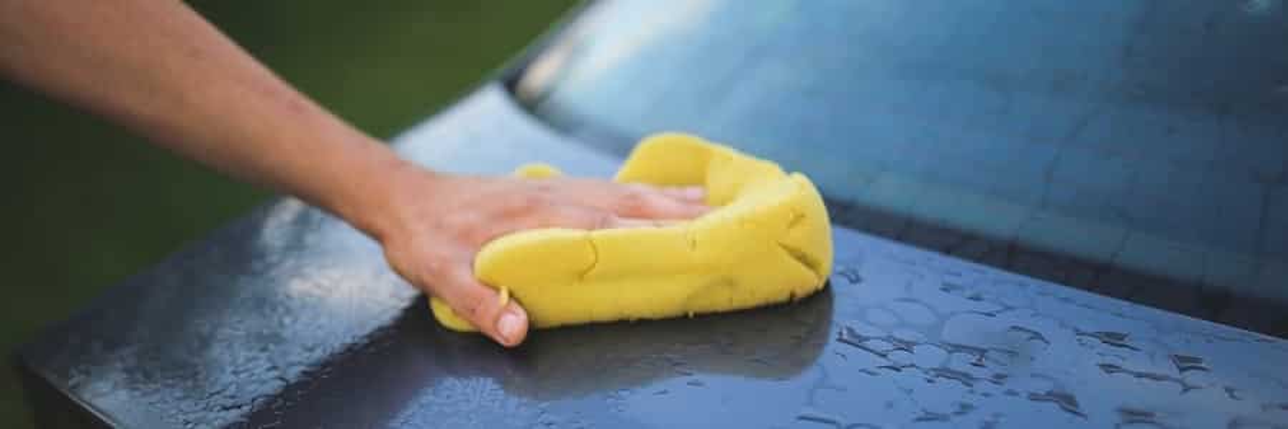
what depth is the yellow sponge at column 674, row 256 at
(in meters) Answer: 0.898
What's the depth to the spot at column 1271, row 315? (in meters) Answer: 0.854
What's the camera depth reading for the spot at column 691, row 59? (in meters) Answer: 1.092
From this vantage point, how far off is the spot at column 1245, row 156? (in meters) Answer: 0.894
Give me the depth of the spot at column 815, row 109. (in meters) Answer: 1.023
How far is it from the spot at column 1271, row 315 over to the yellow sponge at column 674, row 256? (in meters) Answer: 0.297
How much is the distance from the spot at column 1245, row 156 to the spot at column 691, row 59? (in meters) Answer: 0.349
